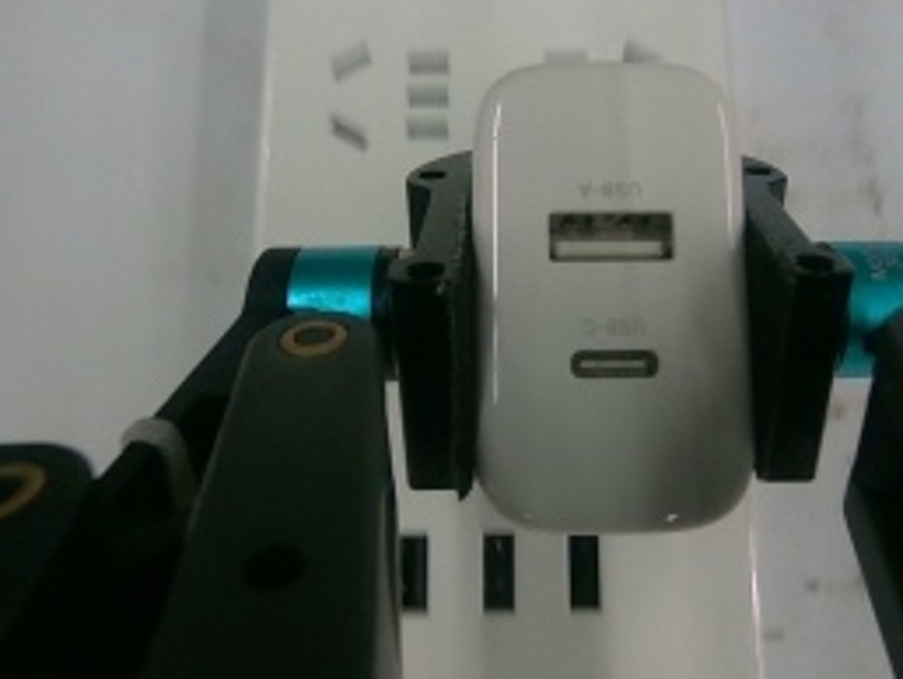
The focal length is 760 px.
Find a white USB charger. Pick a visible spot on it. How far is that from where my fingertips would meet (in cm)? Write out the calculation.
Where the fingertips would meet: pixel (588, 302), depth ≈ 11.2 cm
White USB charger: pixel (610, 190), depth ≈ 9.6 cm
Ahead = object depth - fingertip depth = 9.6 - 11.2 = -1.6 cm
Right of the fingertips ≈ 0.2 cm
Down from the fingertips ≈ -1.5 cm
Straight-line distance = √(ahead² + right² + down²) = √((-1.6)² + 0.2² + (-1.5)²) = 2.2 cm
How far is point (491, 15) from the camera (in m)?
0.14
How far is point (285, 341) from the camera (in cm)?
7.7
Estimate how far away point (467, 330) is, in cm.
9.2
